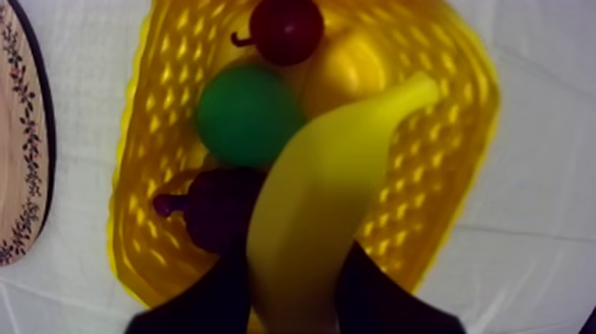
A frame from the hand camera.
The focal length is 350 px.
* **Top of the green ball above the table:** 2.3 inches
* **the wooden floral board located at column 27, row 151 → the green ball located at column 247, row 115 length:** 7.7 inches
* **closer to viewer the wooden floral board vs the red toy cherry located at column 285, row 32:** the red toy cherry
